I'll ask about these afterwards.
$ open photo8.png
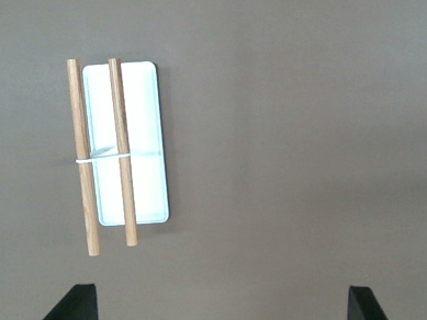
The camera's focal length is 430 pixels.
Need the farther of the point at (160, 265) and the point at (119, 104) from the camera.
the point at (160, 265)
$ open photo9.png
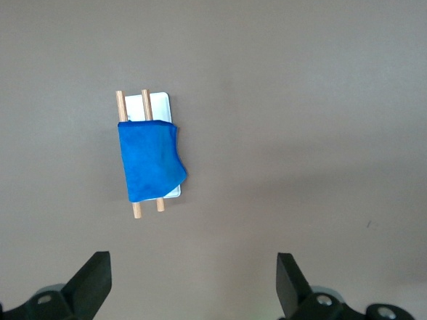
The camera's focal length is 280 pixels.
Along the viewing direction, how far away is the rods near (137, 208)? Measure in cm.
54.5 cm
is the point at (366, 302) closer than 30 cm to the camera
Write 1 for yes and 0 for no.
0
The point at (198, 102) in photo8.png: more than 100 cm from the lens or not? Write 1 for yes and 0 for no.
0
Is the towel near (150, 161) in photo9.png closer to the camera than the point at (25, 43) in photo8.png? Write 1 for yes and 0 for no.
1
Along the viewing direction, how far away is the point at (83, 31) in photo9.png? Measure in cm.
61.7 cm
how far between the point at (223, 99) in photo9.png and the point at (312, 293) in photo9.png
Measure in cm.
56.3 cm
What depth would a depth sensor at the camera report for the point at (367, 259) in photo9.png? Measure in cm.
69.9 cm
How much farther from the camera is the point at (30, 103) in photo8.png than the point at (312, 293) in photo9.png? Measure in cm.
54.3 cm
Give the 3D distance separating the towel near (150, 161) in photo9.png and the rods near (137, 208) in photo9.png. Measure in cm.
9.5 cm
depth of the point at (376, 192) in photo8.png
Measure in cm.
63.5 cm
